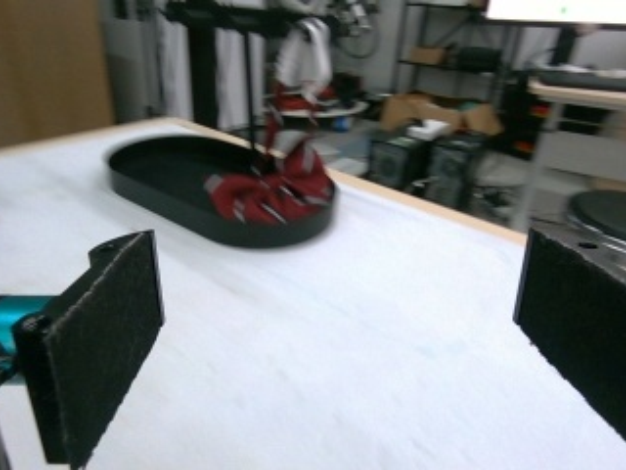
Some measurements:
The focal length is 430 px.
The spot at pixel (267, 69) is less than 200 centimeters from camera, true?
no
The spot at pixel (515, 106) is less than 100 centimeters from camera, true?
no
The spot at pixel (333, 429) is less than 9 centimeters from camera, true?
no
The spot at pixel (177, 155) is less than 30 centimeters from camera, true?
no
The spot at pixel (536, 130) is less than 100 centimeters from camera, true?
no
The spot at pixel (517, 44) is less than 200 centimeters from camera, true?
no
